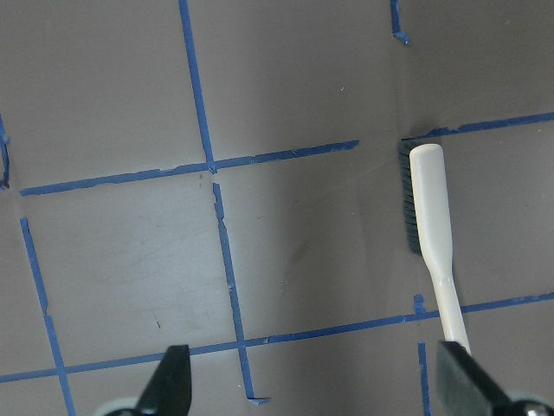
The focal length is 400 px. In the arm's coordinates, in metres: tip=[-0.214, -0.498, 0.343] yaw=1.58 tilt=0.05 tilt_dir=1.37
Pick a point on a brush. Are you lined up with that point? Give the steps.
Brush: pixel (421, 160)
Where the gripper would land: (278, 221)
Gap right in the picture ≈ 0.165 m
Gap up in the picture ≈ 0.072 m
Picture right, in the arm's axes = (cos(yaw), sin(yaw)) = (cos(1.58), sin(1.58)) = (-0.009, 1.000)
Picture up, in the arm's axes = (-sin(yaw), cos(yaw)) = (-1.000, -0.009)
Move = gap right × picture right + gap up × picture up = 0.165 × (-0.009, 1.000) + 0.072 × (-1.000, -0.009) = (-0.073, 0.164) m
Target = tip + move = (-0.214, -0.498) + (-0.073, 0.164) = (-0.287, -0.334) m
Length of the move = √((-0.073)² + 0.164²) = 0.180 m
Lined up (within 0.02 m)? 0.180 ≥ 0.02, so no
